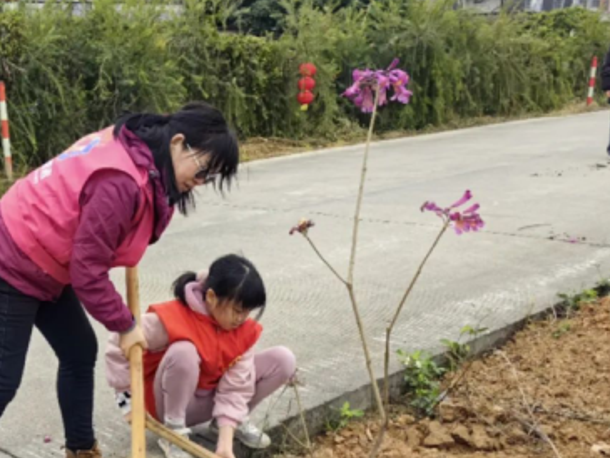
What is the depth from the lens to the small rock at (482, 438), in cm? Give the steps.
Opposite edges: (471, 442), (497, 442)
True size parallel to the image plane: about 10.1 cm
Size in pixels = 497 - 471 = 26 px
Focal length: about 900 px
Depth = focal length * true size / size in pixels = 900 * 10.1 / 26 = 349.6 cm
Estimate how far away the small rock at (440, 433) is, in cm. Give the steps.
Opposite edges: (422, 442), (454, 442)
True size parallel to the image plane: about 12.8 cm
Size in pixels = 454 - 422 = 32 px
Depth = focal length * true size / size in pixels = 900 * 12.8 / 32 = 360.0 cm
